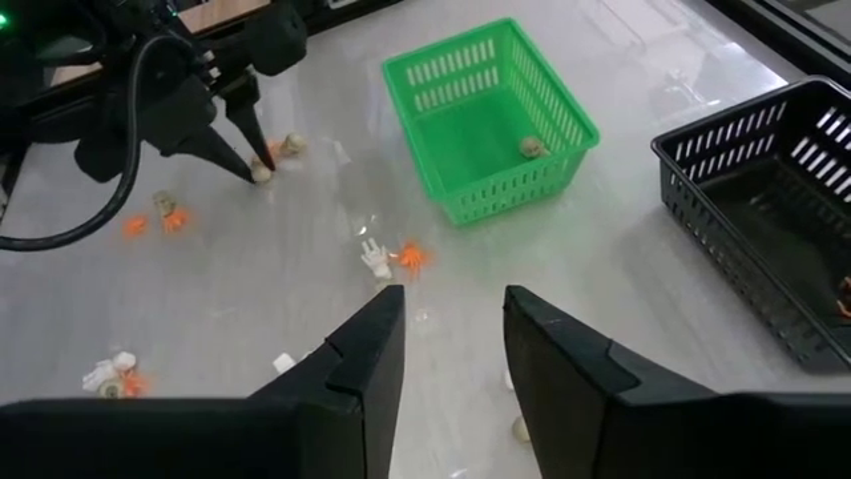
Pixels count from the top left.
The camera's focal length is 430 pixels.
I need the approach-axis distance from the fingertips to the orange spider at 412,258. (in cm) 19.1 cm.
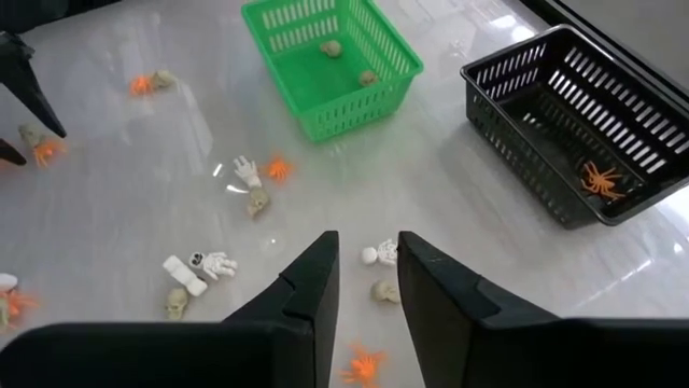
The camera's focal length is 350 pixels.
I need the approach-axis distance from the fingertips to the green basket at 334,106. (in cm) 18.1 cm.
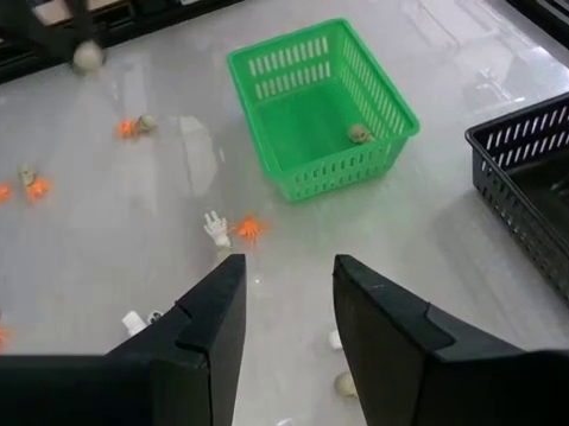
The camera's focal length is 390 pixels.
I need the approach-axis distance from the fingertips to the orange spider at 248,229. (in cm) 19.1 cm.
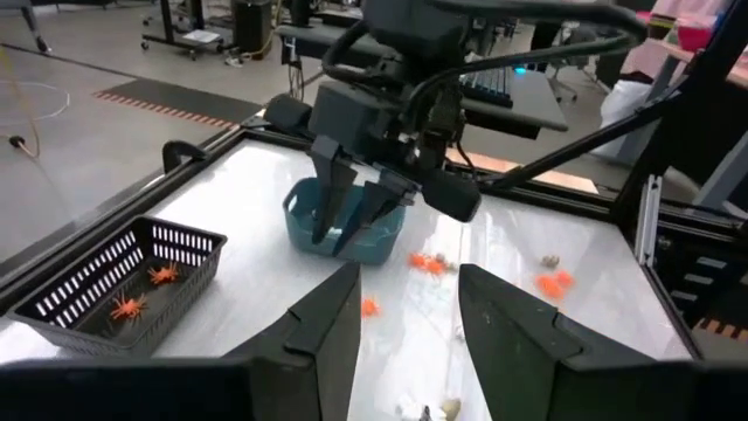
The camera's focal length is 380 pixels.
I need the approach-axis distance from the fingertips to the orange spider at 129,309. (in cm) 22.8 cm.
